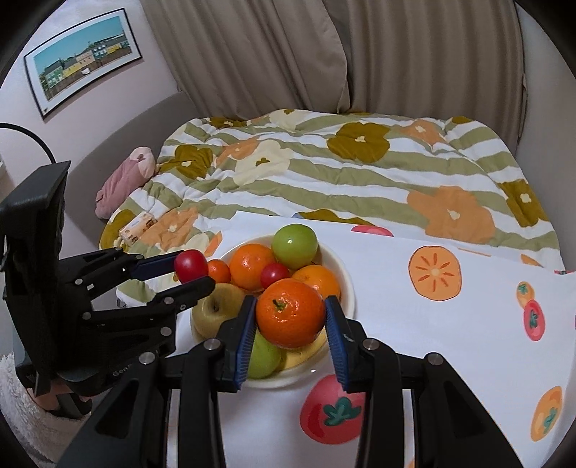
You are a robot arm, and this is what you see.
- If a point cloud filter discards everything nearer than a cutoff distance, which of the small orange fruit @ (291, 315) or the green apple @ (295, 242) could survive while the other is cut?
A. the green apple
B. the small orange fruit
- A
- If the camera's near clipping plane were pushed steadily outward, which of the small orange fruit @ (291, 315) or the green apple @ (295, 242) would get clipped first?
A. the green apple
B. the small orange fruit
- B
